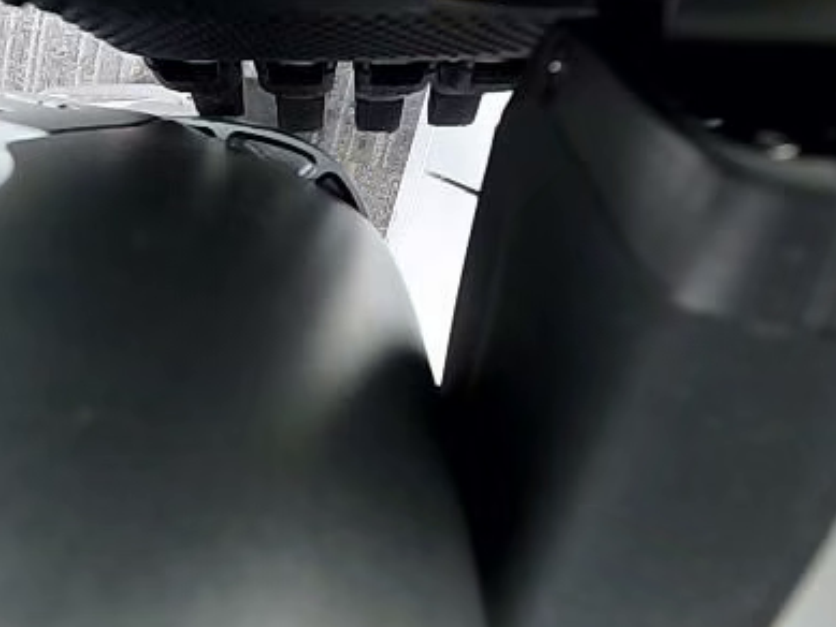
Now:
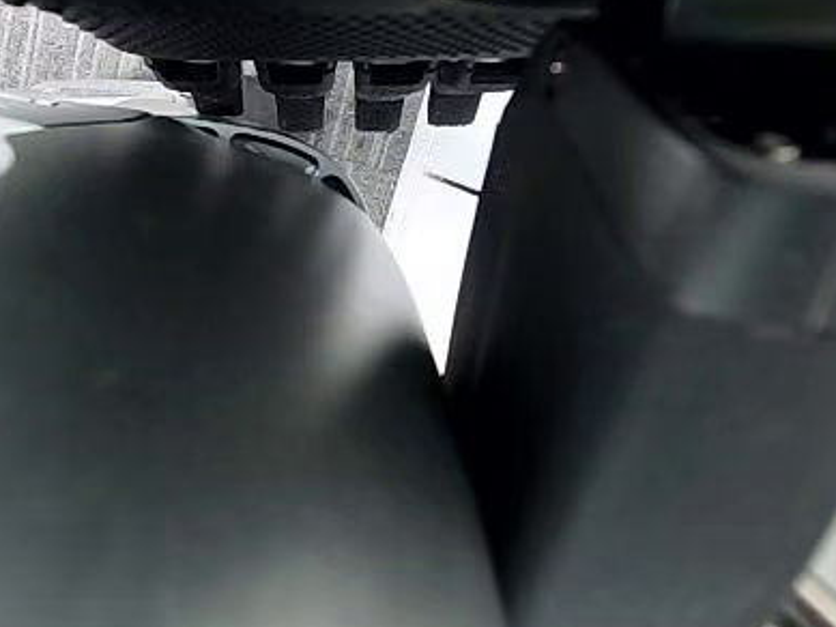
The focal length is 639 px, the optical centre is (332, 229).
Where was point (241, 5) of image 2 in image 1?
on the gripper
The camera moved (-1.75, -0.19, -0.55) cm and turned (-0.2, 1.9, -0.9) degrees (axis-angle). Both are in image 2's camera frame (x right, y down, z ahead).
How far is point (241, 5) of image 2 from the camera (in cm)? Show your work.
Match in image 1: it moves with the camera, so can't triangulate
Estimated depth ≈ 7.0 cm
